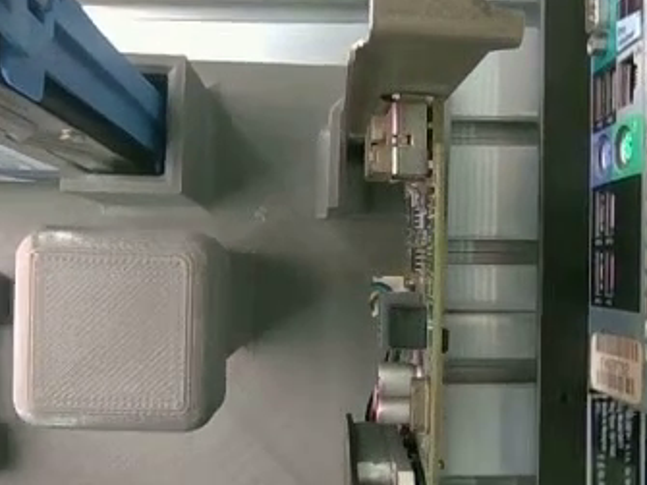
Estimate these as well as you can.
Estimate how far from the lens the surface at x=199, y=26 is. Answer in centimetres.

25.8

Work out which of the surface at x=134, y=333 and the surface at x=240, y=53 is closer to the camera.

surface at x=134, y=333

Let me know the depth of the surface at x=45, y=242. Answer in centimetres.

10.9

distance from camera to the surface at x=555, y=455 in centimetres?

23.4

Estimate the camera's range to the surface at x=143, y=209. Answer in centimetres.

24.7

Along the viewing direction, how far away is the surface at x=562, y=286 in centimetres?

23.6

